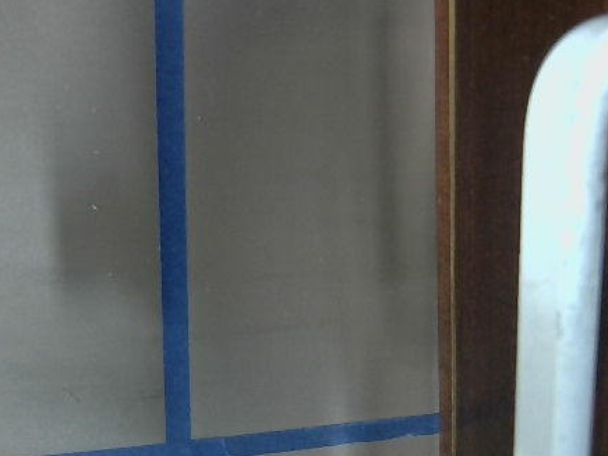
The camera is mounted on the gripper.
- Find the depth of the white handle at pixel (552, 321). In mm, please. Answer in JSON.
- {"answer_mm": 134}
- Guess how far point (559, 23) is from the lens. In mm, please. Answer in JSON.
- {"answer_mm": 195}
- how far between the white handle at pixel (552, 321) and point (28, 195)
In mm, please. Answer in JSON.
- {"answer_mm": 177}
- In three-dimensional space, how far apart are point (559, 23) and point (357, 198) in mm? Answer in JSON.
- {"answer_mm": 99}
